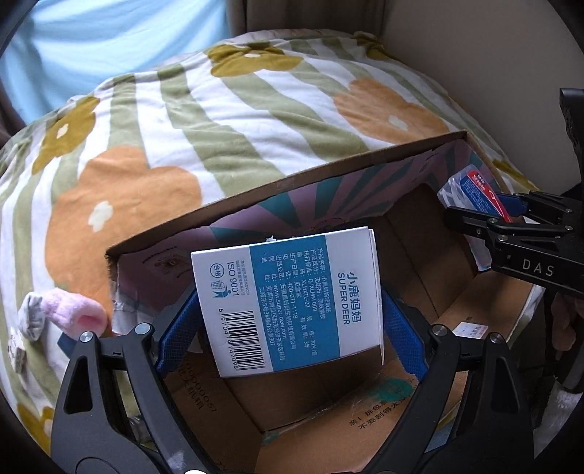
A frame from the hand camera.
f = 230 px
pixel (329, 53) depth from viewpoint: 58 centimeters
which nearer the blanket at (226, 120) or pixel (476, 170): pixel (476, 170)
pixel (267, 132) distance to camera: 30 centimeters
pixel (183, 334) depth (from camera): 8 centimeters
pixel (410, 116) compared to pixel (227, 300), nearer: pixel (227, 300)
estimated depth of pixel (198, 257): 9 centimeters
